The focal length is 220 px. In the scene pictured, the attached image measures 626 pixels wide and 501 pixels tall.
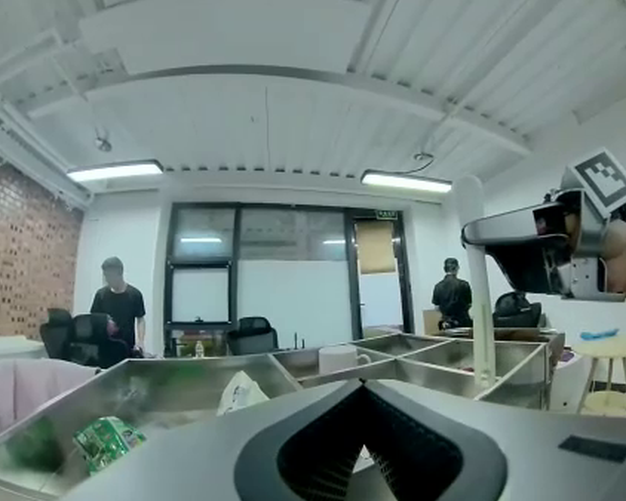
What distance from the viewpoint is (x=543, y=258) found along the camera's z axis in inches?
6.27

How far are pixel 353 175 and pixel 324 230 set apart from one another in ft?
3.043

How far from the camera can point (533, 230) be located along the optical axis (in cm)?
14.7

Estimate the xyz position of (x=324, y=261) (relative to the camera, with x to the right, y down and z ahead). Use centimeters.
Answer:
(15.7, 16.1, 328.1)

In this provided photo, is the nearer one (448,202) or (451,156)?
(451,156)

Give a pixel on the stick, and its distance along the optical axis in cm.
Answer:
(482, 322), 18.8 cm

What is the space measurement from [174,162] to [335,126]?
2060 mm

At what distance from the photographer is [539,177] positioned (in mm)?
1829

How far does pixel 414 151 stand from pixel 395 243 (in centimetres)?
150.3

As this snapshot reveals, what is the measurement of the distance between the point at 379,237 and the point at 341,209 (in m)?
0.746

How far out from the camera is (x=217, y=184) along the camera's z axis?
2909 millimetres

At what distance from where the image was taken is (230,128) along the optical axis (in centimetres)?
224.8

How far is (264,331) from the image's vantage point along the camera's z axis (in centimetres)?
212.7

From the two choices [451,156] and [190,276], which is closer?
[451,156]

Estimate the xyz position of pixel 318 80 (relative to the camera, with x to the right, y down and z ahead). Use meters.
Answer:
(-0.016, -1.291, 1.520)

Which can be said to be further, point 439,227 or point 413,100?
point 439,227

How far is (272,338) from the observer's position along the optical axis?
214.7 cm

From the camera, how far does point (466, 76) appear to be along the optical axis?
4.652ft
